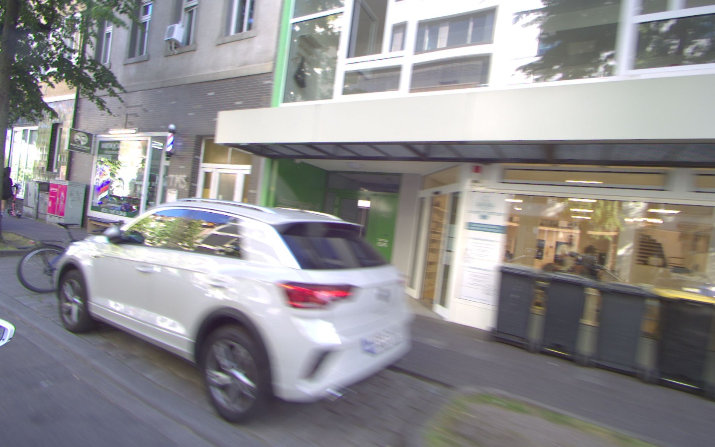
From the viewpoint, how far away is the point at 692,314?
4.03 m

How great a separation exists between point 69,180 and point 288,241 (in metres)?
14.9

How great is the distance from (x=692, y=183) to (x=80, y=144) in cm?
1569

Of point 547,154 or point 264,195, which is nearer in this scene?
point 547,154

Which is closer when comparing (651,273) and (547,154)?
(547,154)

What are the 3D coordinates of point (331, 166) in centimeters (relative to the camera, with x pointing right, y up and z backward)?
(-67, 157, -893)

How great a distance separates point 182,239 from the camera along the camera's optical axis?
3.22 metres

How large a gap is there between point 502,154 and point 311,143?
299 centimetres

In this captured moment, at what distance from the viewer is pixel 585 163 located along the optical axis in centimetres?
495

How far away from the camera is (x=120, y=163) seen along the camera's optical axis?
1476 centimetres

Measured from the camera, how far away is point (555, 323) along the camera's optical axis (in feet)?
15.5

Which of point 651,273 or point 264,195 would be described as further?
point 651,273

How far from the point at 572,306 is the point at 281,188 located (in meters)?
6.11

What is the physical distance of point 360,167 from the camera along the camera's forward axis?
8.09 meters

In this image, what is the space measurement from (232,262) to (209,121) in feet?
25.9

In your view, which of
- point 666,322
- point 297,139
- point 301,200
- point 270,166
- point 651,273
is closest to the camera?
point 666,322

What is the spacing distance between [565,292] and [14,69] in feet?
39.6

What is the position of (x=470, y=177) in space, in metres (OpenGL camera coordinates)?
(1.82, 0.89, -6.01)

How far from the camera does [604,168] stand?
5.23 meters

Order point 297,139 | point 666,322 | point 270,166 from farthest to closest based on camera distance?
point 270,166 > point 297,139 > point 666,322

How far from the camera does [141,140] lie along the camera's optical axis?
1118 cm

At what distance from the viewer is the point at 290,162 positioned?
8.49m

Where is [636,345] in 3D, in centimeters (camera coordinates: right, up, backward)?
(327, -127, -434)
